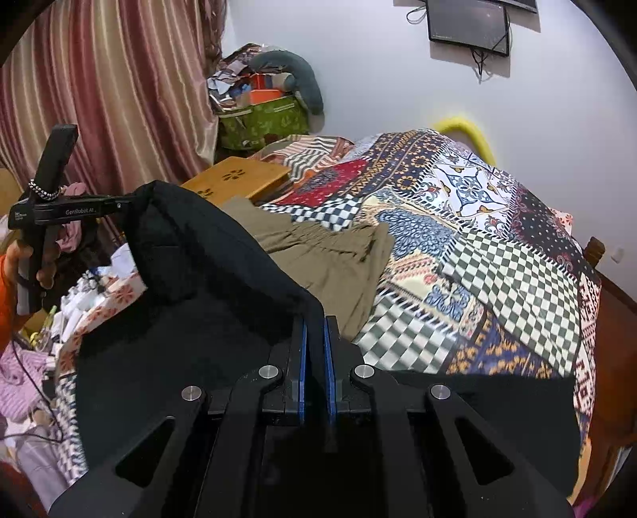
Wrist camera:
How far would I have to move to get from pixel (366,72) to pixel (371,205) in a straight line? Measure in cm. 118.0 cm.
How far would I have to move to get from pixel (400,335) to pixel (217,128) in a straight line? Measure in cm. 167.0 cm.
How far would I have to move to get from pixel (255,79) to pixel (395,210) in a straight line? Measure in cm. 141.9 cm.
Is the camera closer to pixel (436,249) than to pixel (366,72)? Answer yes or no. Yes.
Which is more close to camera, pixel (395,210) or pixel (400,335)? Pixel (400,335).
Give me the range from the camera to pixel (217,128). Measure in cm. 137.4 cm.
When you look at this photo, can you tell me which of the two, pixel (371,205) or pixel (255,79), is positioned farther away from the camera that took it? Pixel (255,79).
